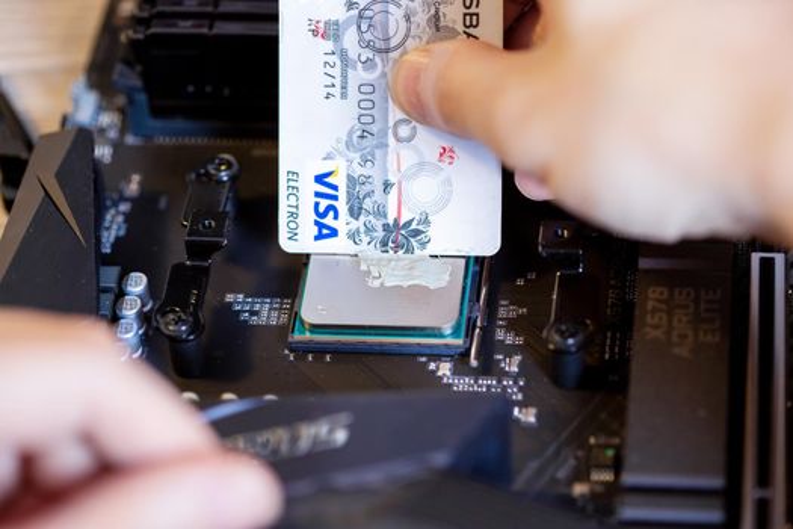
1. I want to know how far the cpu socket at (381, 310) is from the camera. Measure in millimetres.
roughly 457 millimeters
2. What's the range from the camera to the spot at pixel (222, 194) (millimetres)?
roughly 492 millimeters
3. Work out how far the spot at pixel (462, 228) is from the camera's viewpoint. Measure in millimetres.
roughly 467 millimeters
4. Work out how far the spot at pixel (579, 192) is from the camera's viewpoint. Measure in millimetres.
roughly 415 millimeters
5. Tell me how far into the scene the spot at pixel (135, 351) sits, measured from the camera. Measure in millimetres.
roughly 461 millimeters
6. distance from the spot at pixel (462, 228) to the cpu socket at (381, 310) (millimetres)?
roughly 28 millimeters
